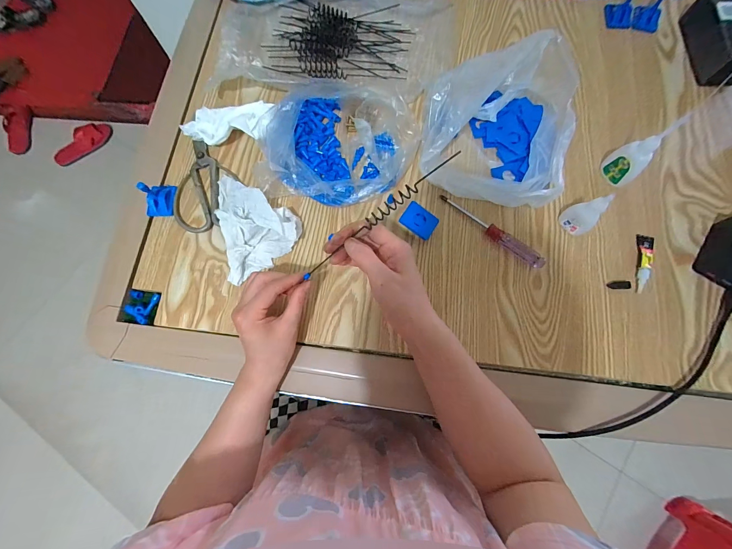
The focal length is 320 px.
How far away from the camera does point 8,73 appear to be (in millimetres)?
1619

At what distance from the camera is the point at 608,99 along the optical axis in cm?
45.9

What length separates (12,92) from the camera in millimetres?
1627

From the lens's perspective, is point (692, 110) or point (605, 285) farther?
point (692, 110)

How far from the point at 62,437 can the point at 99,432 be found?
115mm

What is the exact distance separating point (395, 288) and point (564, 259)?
25.2 centimetres

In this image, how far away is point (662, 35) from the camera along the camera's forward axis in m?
0.48

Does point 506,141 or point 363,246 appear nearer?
point 363,246

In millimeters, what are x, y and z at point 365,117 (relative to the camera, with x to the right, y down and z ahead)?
(0, -217, 436)

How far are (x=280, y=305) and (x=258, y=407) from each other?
0.11 meters

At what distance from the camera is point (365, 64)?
1.605 feet

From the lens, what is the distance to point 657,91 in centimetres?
46.2

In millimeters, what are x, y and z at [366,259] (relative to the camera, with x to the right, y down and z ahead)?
(0, -14, 294)

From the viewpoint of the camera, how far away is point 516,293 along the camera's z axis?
1.277 feet

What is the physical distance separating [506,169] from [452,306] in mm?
206

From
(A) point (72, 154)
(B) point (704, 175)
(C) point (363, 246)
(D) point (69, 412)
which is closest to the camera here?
(C) point (363, 246)

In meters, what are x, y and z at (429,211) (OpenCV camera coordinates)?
(0.086, -0.085, 0.424)

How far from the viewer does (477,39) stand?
0.50 meters

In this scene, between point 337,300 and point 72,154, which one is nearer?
point 337,300

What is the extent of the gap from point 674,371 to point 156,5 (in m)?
1.49

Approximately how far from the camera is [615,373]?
0.36 meters

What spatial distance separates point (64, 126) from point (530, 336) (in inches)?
105.65

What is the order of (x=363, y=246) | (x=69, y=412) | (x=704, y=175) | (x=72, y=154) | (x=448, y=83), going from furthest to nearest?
(x=72, y=154)
(x=69, y=412)
(x=704, y=175)
(x=448, y=83)
(x=363, y=246)
